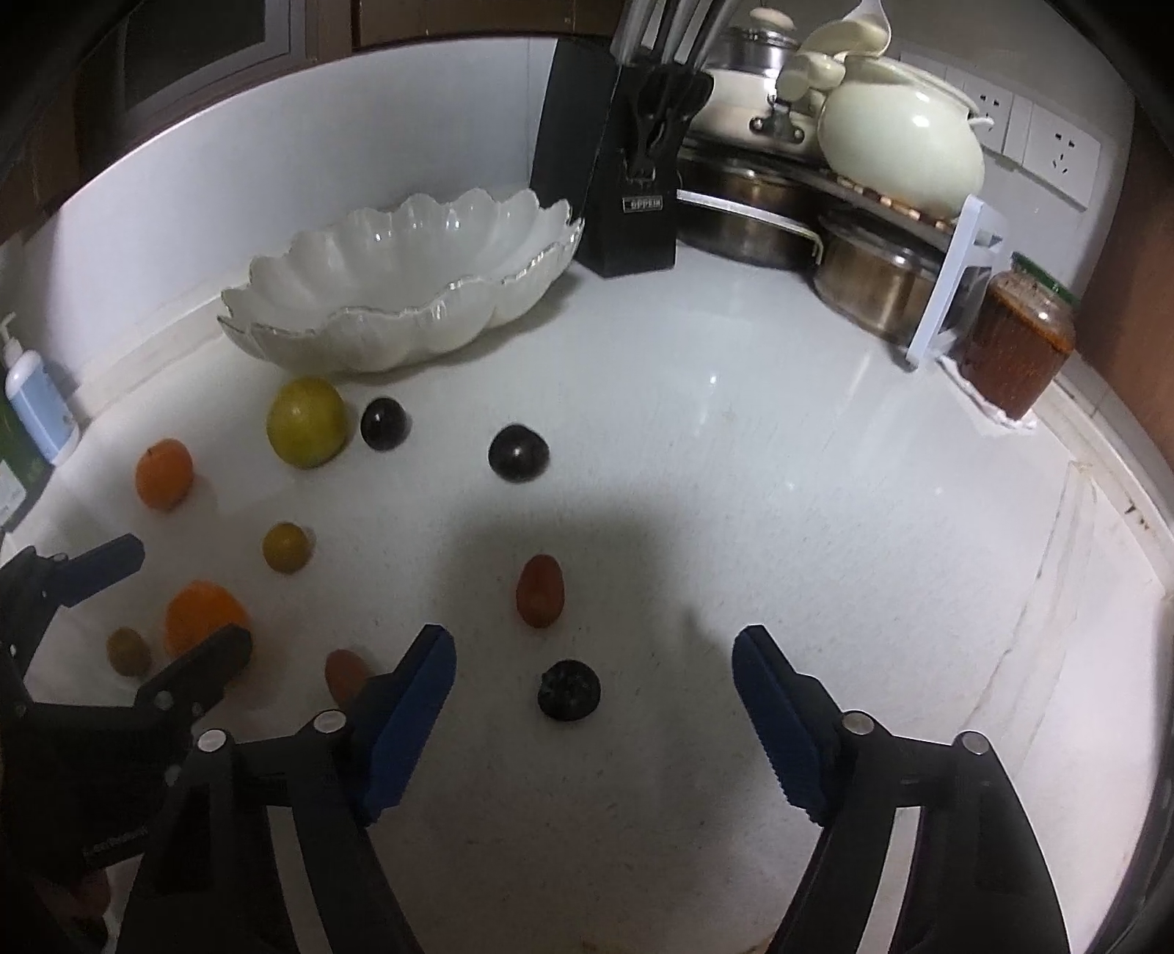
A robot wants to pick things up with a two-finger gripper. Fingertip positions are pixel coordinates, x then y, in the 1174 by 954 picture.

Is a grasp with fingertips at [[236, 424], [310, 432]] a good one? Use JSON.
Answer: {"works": false, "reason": "finger_hits_object"}

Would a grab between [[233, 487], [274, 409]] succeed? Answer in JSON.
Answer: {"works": false, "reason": "misses"}

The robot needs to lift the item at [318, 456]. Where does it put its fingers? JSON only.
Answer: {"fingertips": [[262, 467], [365, 407]]}

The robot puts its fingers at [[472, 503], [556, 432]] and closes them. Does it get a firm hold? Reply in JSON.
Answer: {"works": true}

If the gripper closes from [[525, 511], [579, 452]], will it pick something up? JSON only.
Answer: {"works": false, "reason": "slips"}

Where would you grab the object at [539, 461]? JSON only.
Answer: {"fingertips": [[467, 448], [579, 485]]}

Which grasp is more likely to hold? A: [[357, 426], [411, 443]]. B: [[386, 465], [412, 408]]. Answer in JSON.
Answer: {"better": "B", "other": "blocked"}

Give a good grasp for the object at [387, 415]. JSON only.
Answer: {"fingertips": [[368, 480], [410, 397]]}

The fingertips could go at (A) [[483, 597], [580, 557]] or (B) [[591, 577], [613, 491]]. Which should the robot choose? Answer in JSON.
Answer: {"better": "A", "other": "misses"}

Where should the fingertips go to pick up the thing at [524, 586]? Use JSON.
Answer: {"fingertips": [[493, 591], [591, 600]]}

